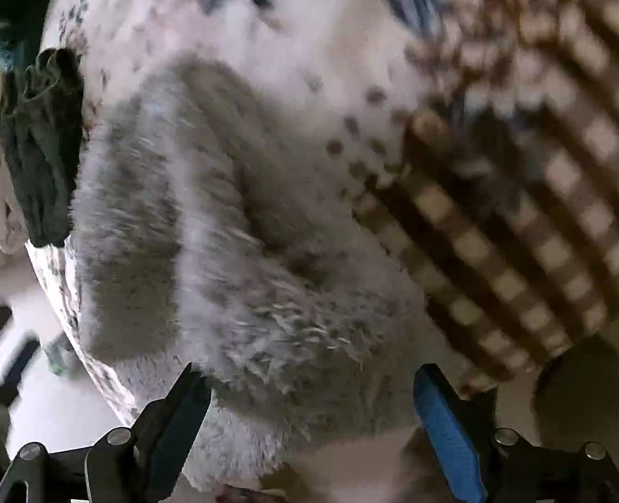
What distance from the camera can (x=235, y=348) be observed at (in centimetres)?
11.5

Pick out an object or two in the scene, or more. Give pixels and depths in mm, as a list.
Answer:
- fluffy grey pants (216, 247): 122 mm
- bed (259, 46): 178 mm

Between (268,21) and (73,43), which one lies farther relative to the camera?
(73,43)

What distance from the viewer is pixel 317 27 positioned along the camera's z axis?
15.5 centimetres

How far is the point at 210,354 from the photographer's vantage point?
0.377ft

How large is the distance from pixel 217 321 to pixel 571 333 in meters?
0.189

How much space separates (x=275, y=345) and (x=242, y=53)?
7.10 inches

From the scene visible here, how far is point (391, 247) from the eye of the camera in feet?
0.625

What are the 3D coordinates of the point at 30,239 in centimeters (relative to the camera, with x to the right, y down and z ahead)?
(-47.3, -3.3, 42.1)

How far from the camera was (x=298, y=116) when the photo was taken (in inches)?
7.36

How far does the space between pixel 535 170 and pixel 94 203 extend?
0.217m

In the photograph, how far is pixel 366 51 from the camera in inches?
6.09

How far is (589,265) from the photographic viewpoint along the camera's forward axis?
134mm

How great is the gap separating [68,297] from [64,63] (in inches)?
21.84

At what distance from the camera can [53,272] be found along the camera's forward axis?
27.38 inches

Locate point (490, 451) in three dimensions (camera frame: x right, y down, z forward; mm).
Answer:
(46, 50, 64)

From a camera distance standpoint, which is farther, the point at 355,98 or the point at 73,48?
the point at 73,48

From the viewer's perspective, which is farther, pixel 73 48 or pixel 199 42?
pixel 73 48
